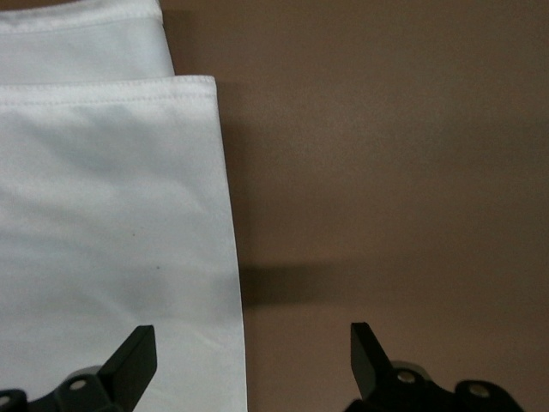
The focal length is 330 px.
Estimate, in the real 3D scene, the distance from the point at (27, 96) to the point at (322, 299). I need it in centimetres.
Approximately 20.5 centimetres
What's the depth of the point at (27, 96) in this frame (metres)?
Approximately 0.175 metres
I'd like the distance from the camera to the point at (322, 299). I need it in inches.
Approximately 8.4 inches
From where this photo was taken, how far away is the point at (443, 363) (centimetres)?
Approximately 23.1 centimetres
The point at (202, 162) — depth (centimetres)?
Approximately 18.6 centimetres
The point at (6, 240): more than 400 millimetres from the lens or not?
No
